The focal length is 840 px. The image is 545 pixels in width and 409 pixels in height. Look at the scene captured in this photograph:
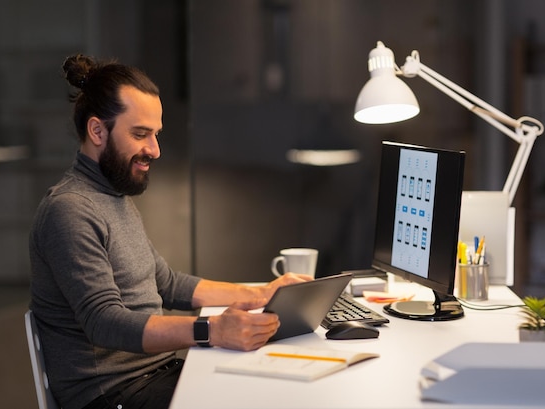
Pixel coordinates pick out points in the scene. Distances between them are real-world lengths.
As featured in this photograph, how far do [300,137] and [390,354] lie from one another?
104 inches

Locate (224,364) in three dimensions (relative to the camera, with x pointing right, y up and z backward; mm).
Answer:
(-92, -308, -1611)

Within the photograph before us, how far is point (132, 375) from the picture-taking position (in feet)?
6.46

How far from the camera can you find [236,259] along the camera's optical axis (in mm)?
4341

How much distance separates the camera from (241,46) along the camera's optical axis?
4.24 meters

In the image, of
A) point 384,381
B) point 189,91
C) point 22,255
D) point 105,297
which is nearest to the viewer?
point 384,381

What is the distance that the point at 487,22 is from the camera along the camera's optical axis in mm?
5557

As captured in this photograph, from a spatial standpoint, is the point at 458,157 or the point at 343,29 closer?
the point at 458,157

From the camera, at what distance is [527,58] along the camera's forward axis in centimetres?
587

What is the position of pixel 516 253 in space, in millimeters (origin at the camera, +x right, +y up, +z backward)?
(1680, -337, -5747)

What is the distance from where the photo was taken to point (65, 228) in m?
1.87

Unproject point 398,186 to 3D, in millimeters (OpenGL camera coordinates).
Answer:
(333, 48, -2211)

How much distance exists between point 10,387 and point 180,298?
139cm

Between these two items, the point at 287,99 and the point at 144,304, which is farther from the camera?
the point at 287,99

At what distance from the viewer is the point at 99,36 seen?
3.67m

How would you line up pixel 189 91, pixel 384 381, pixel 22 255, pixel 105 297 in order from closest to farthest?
1. pixel 384 381
2. pixel 105 297
3. pixel 22 255
4. pixel 189 91

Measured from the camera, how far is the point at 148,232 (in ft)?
13.4

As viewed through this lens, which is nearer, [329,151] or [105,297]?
[105,297]

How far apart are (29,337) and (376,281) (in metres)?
1.05

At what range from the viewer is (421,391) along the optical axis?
56.5 inches

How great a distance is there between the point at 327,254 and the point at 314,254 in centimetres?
194

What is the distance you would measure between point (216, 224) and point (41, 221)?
2438 millimetres

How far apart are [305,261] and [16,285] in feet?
4.73
